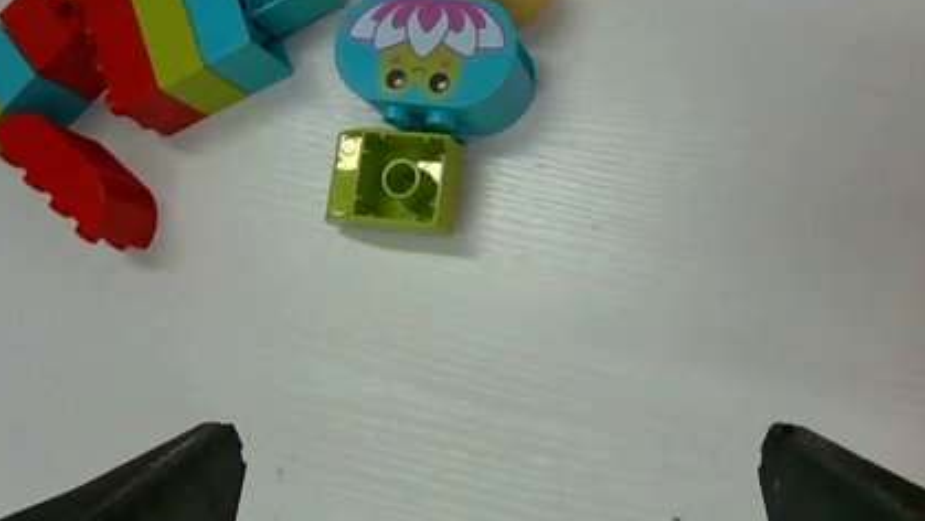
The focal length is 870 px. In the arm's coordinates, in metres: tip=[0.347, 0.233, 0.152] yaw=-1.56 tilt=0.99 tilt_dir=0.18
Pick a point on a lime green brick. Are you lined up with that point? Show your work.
Lime green brick: pixel (182, 73)
Spot straight below the gripper: (611, 436)
Offset right in the image ≈ -0.143 m
Offset up in the image ≈ 0.126 m
Image right, in the arm's axes = (cos(yaw), sin(yaw)) = (cos(-1.56), sin(-1.56)) = (0.011, -1.000)
Image up, in the arm's axes = (-sin(yaw), cos(yaw)) = (1.000, 0.011)
Move = offset right * image right + offset up * image up = -0.143 * (0.011, -1.000) + 0.126 * (1.000, 0.011) = (0.124, 0.144) m
New position = tip + move = (0.347, 0.233) + (0.124, 0.144) = (0.471, 0.377) m
Distance to move = sqrt(0.124^2 + 0.144^2) = 0.190 m
Lined up (within 0.02 m)? 0.190 >= 0.02, so no
